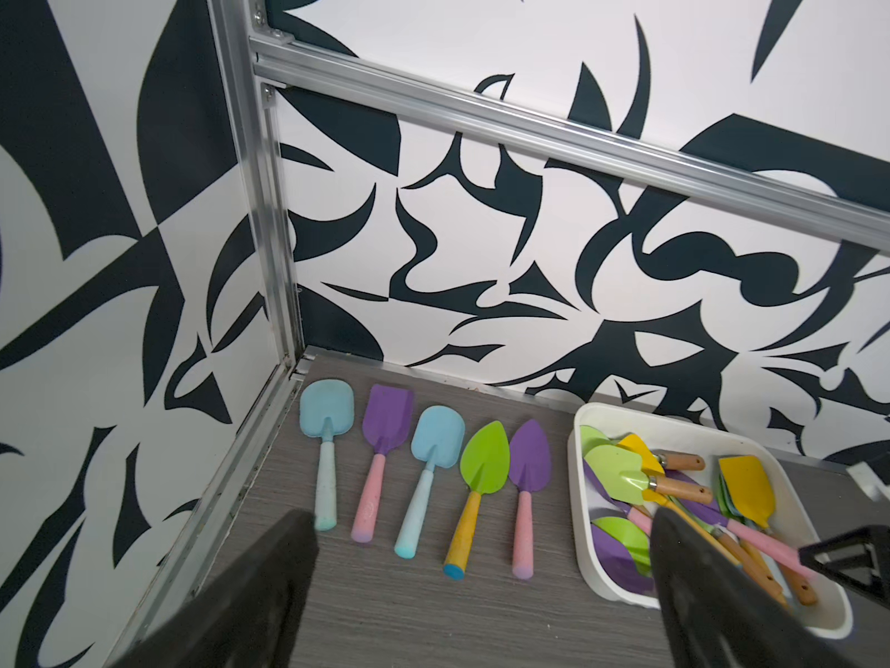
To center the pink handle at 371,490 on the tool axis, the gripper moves 13 centimetres to the left and 31 centimetres down.
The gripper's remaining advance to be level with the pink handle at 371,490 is 27 centimetres.
